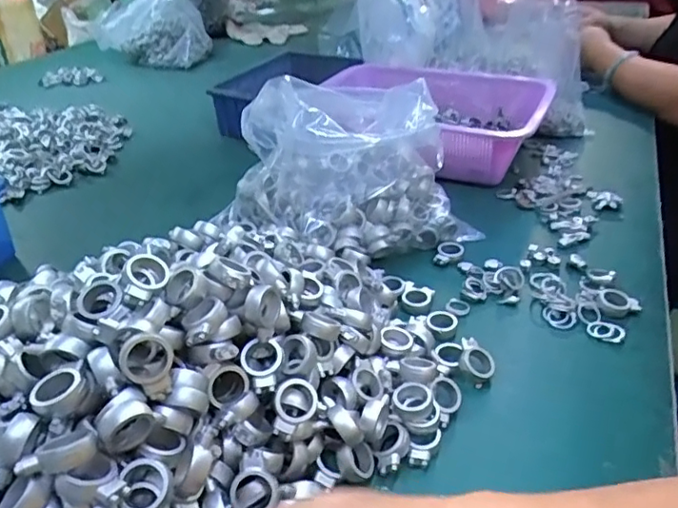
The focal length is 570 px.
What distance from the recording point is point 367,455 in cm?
36.3

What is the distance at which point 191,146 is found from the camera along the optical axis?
84.5cm

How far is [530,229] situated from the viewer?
594mm

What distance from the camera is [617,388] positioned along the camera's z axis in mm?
416

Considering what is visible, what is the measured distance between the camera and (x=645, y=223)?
1.920ft

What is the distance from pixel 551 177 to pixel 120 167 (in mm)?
557

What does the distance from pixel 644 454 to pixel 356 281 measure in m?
0.227

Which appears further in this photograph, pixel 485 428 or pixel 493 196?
pixel 493 196

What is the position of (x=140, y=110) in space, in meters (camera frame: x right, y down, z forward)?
(-0.323, -0.233, 0.927)

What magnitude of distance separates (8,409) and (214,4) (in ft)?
4.044

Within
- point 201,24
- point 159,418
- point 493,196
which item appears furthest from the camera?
point 201,24

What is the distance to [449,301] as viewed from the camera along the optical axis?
505 millimetres

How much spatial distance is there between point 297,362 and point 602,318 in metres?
0.266

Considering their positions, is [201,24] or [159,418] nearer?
[159,418]

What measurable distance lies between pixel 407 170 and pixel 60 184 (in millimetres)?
451

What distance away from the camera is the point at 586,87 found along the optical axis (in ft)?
2.777

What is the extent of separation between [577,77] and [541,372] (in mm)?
590

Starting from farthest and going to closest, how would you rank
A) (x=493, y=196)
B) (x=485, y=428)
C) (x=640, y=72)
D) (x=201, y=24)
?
1. (x=201, y=24)
2. (x=640, y=72)
3. (x=493, y=196)
4. (x=485, y=428)

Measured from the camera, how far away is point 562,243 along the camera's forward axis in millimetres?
564

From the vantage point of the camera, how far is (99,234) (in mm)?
699

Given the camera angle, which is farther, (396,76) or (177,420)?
(396,76)

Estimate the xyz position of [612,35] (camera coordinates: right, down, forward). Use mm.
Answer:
(398, -318, 827)

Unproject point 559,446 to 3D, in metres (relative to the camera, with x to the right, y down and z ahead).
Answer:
(0.148, 0.129, 0.381)
